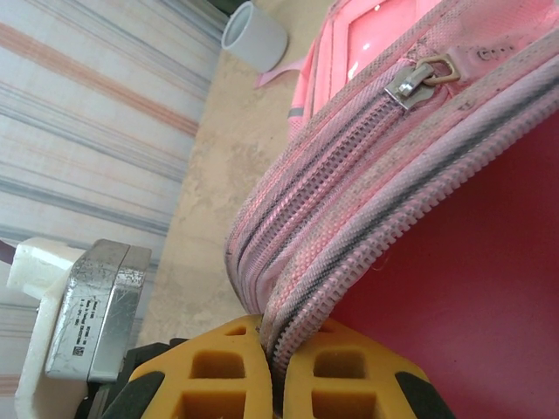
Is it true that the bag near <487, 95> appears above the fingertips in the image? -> yes
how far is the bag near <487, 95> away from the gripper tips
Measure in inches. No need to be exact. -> roughly 3 in
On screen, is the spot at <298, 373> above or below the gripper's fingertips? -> below
